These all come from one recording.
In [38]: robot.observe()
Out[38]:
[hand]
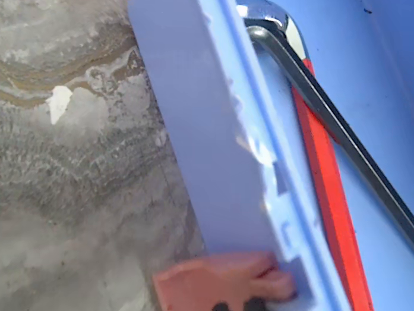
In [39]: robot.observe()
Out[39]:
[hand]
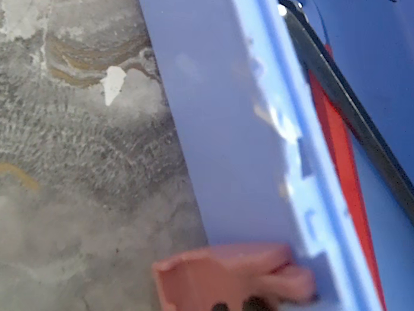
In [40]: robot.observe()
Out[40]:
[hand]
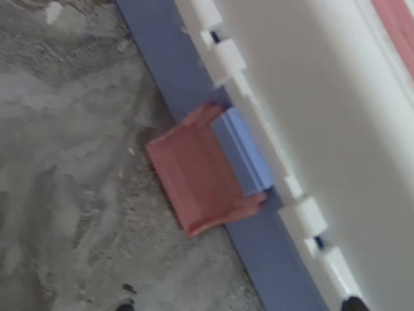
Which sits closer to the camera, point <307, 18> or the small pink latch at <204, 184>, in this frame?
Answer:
Point <307, 18>.
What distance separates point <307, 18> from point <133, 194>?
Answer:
Roughly 5.0 inches.
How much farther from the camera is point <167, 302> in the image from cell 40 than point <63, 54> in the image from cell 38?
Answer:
2.2 inches.
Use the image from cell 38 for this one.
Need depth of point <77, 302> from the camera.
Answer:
Roughly 5.4 inches.
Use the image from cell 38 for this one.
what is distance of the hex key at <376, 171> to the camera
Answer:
Roughly 7.0 inches.
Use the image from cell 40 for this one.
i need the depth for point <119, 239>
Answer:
Roughly 7.9 inches.
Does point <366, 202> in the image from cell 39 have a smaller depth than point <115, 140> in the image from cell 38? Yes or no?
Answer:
No.
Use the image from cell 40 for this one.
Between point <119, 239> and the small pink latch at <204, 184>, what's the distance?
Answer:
Roughly 1.9 inches.
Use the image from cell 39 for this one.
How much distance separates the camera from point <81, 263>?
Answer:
Roughly 4.9 inches.
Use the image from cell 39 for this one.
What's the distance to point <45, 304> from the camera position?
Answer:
Roughly 4.8 inches.
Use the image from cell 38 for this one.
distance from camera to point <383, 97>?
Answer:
Roughly 7.8 inches.
